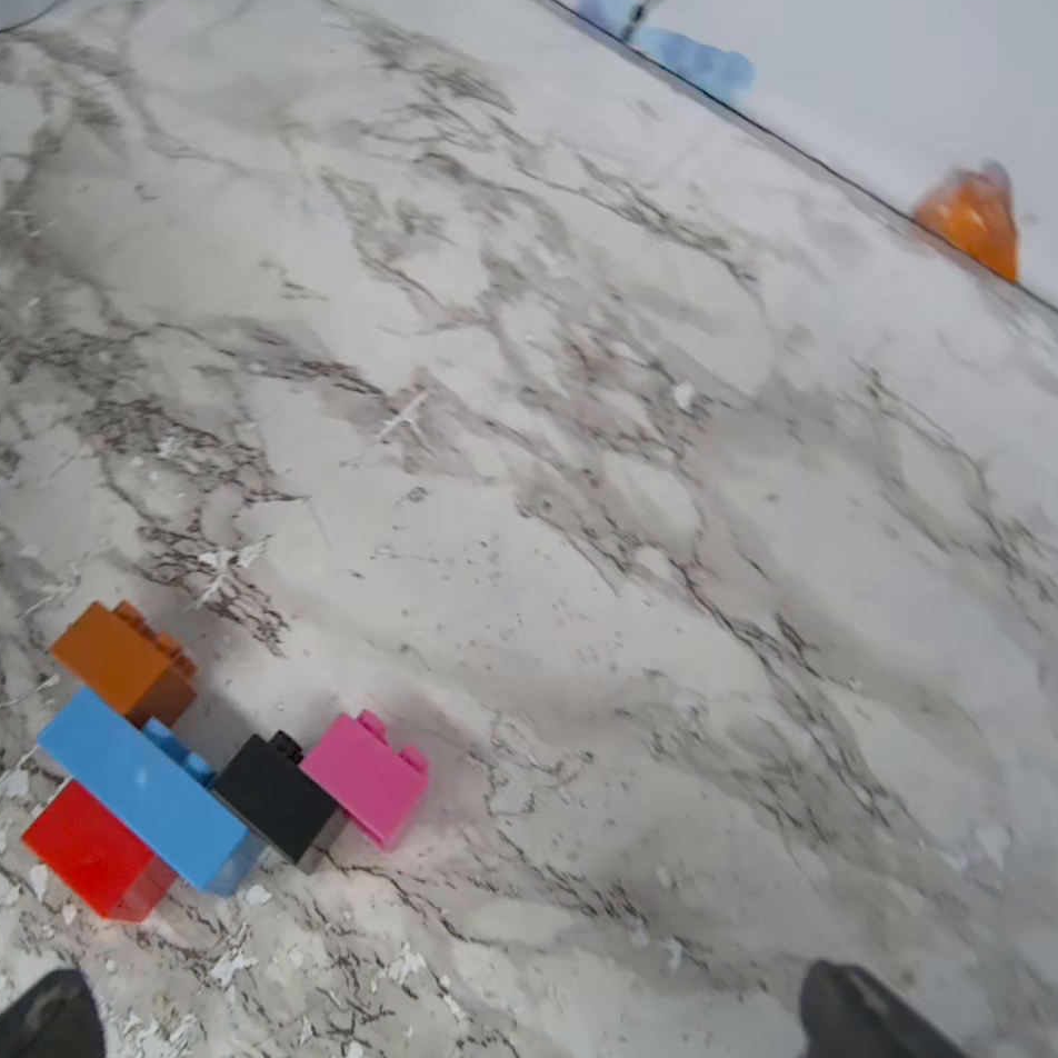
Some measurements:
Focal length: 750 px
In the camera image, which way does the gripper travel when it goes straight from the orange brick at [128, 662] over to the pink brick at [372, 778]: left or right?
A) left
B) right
B
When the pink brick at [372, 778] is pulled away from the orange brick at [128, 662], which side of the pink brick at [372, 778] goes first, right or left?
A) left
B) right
B
